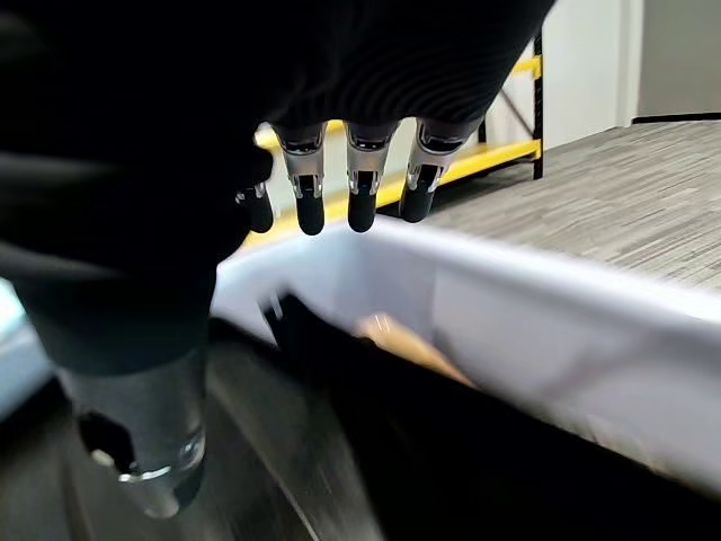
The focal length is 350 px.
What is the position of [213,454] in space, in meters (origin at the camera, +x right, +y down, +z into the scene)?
(-0.062, 0.079, 0.169)

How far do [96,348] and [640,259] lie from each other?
132.0cm

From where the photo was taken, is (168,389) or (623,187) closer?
(168,389)

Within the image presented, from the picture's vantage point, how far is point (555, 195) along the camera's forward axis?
1.568 metres

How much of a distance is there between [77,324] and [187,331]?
0.059ft

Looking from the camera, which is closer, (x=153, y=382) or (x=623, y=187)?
(x=153, y=382)

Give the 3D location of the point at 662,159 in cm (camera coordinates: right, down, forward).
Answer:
(154.7, -62.1, 171.4)

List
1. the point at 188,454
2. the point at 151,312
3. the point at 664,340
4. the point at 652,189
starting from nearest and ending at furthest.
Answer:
the point at 151,312 < the point at 188,454 < the point at 664,340 < the point at 652,189

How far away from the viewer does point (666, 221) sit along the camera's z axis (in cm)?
118.8

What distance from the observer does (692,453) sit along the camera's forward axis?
18.9 centimetres

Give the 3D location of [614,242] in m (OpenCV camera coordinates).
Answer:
(0.860, -0.142, 1.132)

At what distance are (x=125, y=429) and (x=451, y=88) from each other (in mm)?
102

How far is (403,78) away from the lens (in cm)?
7.1

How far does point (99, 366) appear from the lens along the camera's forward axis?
68 millimetres

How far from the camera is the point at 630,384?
207 mm

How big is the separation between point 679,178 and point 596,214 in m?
0.516

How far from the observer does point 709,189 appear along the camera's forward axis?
1330 millimetres

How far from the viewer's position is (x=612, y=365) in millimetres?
213

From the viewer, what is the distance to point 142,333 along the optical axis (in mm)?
67

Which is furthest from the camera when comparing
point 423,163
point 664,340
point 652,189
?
point 652,189

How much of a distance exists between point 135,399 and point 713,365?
0.252m

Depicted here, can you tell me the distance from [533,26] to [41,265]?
91 mm

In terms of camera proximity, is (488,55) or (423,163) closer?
(488,55)
